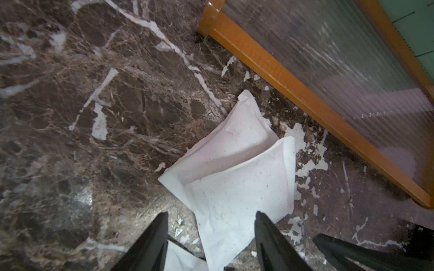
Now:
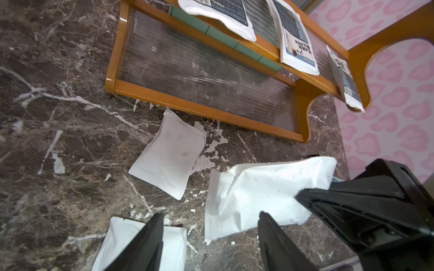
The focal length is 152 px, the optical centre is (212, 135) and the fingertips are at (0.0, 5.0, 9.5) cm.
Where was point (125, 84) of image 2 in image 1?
[230, 25]
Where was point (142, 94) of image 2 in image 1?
[249, 51]
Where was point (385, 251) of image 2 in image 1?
out of view
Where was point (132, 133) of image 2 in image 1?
[210, 110]
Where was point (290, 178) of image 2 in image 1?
out of view
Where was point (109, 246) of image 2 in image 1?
out of view
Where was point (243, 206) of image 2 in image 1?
out of view
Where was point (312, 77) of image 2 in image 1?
out of view
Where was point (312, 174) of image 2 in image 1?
out of view
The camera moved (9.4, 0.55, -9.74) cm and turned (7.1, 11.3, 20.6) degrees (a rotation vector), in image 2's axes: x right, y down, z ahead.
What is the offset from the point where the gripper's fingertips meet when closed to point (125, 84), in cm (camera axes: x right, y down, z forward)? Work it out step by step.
In image 1: (230, 25)
Lens distortion: small
Corrected for the turn = (230, 25) rotated by (-7.1, -11.3, -20.6) degrees = (166, 55)
Parallax in x = 166 - 125 = 41 px
Pixels from centre = 166 - 212 = -46 px
Depth = (focal length × move right - pixels from centre × move ahead) / parallax = (152 × 9.4 - (-46) × (-9.74)) / 41 = (1428.8 - 448.04) / 41 = 980.76 / 41 = 23.9 cm
Right of the camera ≈ -13.5 cm
Down from the camera ≈ -7.5 cm
From the fingertips = (right, down, depth) - fingertips = (-13.5, -7.5, 23.9) - (0.0, 5.0, 9.5) = (-13.5, -12.5, 14.4) cm
Between the fingers? no
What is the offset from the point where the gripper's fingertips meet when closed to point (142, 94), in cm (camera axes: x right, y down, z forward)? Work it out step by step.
In image 1: (249, 51)
Lens distortion: small
Corrected for the turn = (249, 51) rotated by (-7.1, -11.3, -20.6) degrees = (191, 73)
Parallax in x = 191 - 142 = 49 px
Pixels from centre = 191 - 212 = -21 px
Depth = (focal length × move right - pixels from centre × move ahead) / parallax = (152 × 9.4 - (-21) × (-9.74)) / 49 = (1428.8 - 204.54) / 49 = 1224.26 / 49 = 25.0 cm
Right of the camera ≈ -11.4 cm
Down from the camera ≈ -6.3 cm
From the fingertips = (right, down, depth) - fingertips = (-11.4, -6.3, 25.0) - (0.0, 5.0, 9.5) = (-11.4, -11.3, 15.5) cm
Between the fingers? no
